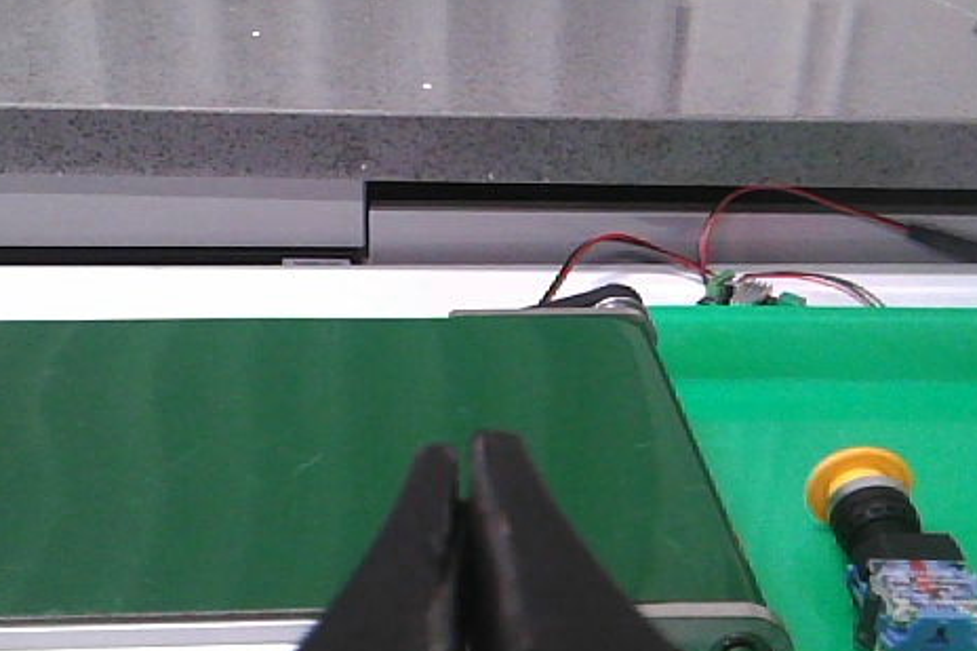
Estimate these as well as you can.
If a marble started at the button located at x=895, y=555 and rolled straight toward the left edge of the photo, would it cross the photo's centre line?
yes
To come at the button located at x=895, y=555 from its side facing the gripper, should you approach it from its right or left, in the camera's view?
left
